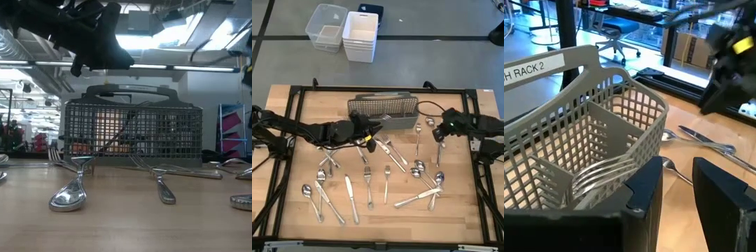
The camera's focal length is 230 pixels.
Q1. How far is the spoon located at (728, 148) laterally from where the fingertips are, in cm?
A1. Right by 14.3 cm.

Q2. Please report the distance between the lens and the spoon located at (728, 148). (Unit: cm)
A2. ~44.3 cm.

